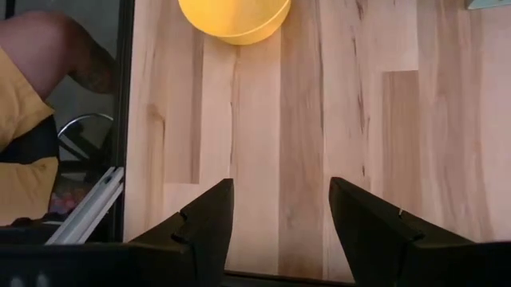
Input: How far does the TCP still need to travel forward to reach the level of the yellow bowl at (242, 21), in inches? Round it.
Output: 9 in
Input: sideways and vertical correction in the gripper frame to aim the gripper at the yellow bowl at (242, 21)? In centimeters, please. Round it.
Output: left by 3 cm, then up by 8 cm
